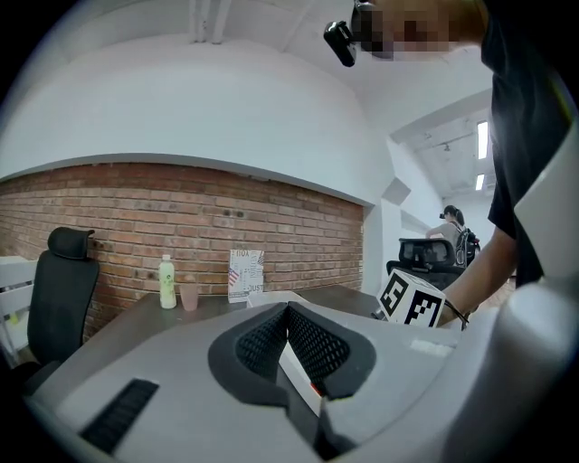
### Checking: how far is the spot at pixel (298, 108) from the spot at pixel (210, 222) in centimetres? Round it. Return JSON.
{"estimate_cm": 100}

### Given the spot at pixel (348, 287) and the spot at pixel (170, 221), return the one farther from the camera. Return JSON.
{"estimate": "spot at pixel (348, 287)"}

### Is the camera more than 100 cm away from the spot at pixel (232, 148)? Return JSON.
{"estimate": false}

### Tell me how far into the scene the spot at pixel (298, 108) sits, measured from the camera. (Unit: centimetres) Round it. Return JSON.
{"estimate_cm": 81}

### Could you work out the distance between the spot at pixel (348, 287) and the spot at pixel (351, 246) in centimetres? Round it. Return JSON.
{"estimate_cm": 36}

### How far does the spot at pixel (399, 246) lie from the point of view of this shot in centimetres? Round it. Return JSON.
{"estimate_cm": 115}

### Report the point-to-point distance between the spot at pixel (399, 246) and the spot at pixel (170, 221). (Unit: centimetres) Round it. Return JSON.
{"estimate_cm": 181}

